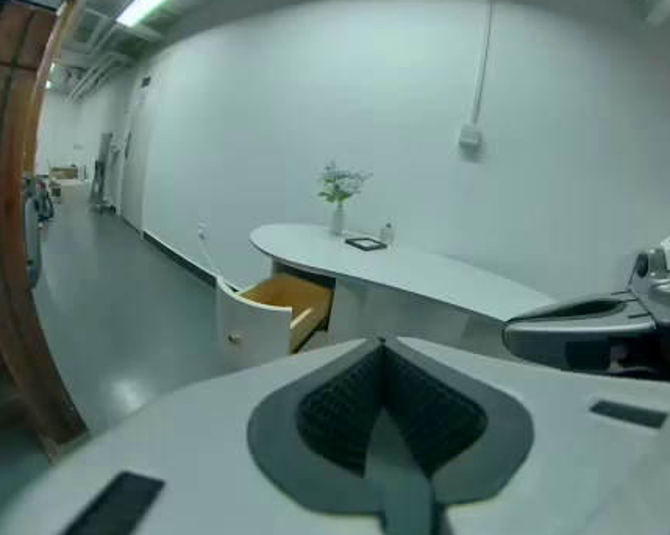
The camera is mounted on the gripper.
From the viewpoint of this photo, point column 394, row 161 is 102.6 cm away.
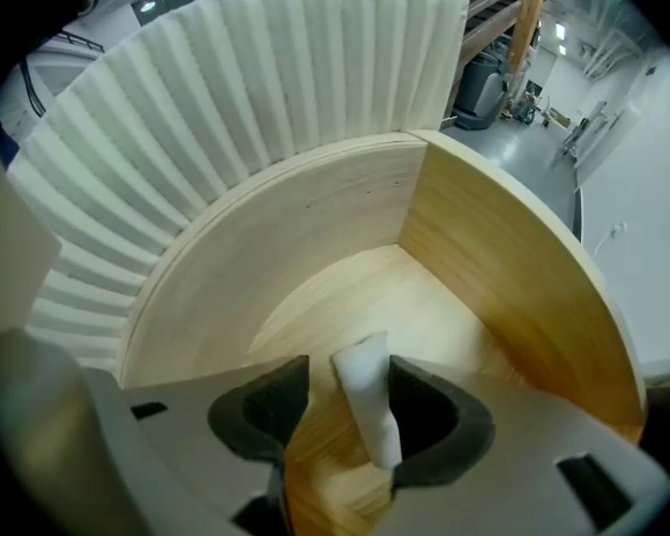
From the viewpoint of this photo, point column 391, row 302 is 14.0 cm away.
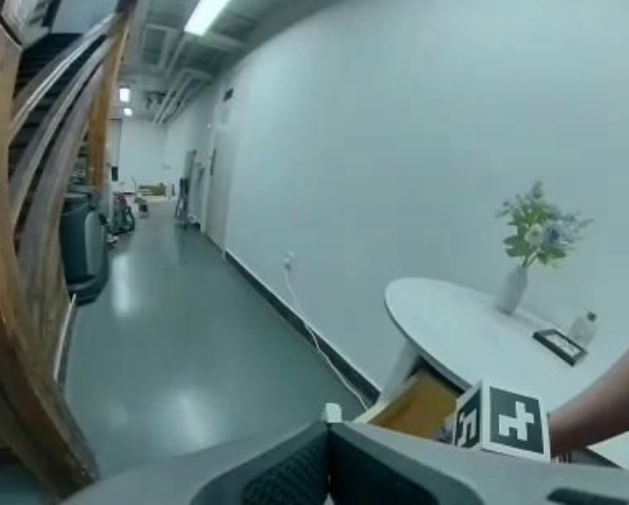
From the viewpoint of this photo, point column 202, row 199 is 332.7 cm away.
